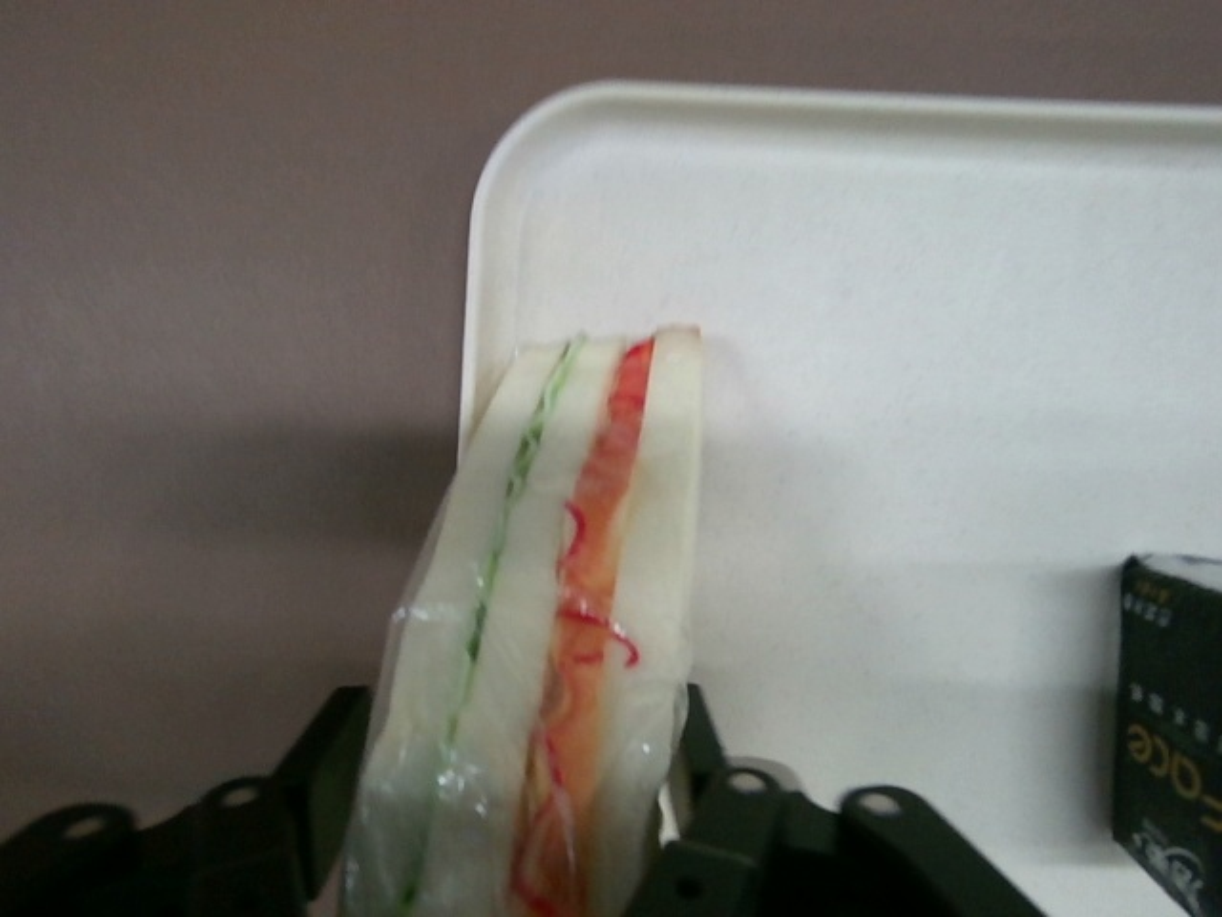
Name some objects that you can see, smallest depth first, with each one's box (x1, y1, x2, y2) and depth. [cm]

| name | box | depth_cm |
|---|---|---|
| black box | [1113, 556, 1222, 917] | 17.1 |
| white tray | [462, 84, 1222, 917] | 19.2 |

